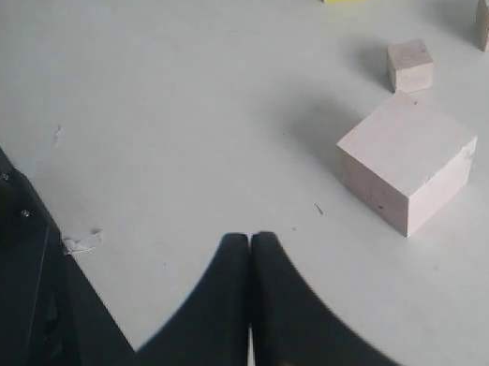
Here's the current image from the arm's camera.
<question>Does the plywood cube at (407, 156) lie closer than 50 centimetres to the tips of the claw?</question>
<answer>yes</answer>
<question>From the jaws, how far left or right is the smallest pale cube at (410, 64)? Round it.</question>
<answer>18 centimetres right or so.</answer>
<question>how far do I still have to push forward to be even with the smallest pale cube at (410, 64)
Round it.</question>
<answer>38 centimetres.</answer>
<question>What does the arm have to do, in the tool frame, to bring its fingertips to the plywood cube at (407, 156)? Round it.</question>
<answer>Move the gripper 13 centimetres right, 7 centimetres down and 25 centimetres forward.</answer>
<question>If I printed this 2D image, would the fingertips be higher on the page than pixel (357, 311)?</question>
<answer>Yes.</answer>
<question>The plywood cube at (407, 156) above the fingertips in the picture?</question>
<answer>Yes.</answer>
